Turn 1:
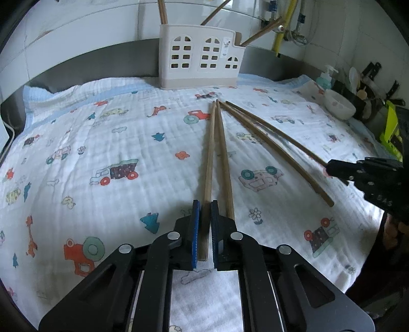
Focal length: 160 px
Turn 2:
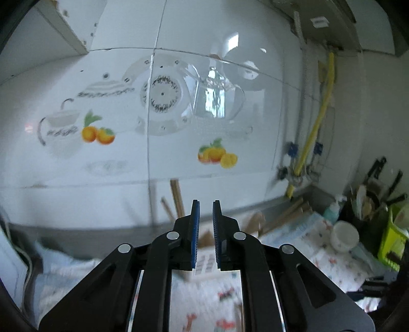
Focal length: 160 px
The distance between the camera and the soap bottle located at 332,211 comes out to 16.9 inches.
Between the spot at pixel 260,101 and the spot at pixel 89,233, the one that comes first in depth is the spot at pixel 89,233.
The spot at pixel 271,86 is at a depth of 13.2 inches.
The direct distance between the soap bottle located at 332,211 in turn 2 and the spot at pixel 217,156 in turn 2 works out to 19.5 inches.
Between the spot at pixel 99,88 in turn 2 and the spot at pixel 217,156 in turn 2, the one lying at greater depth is the spot at pixel 217,156 in turn 2.
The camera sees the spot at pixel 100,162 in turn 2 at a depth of 9.4 inches.
